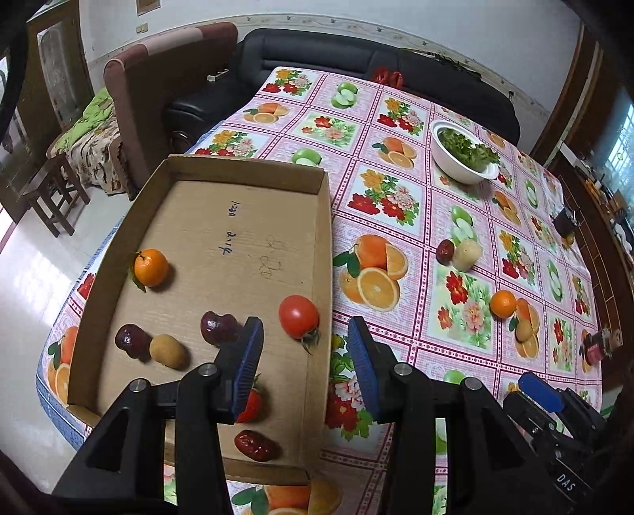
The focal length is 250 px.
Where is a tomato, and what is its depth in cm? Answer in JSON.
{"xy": [298, 316], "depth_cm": 18.3}
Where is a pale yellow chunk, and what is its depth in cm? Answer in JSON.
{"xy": [468, 256], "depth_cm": 23.9}
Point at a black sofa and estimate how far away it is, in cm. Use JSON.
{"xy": [357, 72], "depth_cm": 107.5}
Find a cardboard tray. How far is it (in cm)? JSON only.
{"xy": [323, 246], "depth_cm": 23.1}
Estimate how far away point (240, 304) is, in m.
0.209
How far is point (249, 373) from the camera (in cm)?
8.6
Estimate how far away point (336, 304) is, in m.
0.226
